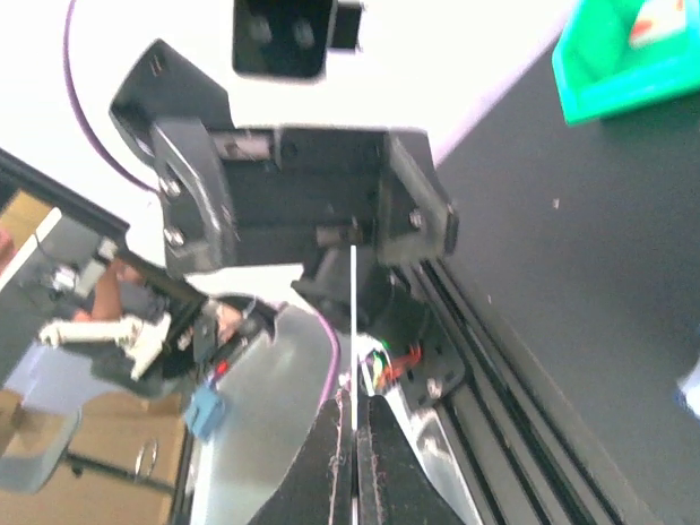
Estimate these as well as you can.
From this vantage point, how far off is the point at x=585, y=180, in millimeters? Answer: I'd say 423 millimeters.
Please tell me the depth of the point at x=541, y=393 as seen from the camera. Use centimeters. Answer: 34.1 centimeters, roughly.
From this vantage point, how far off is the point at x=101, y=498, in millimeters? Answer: It's roughly 2027 millimeters from the lens.
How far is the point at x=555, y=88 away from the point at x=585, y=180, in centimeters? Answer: 17.6 centimeters or so.
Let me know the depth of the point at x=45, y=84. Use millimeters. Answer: Roughly 585 millimeters.
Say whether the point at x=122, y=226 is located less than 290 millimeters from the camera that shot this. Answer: No.
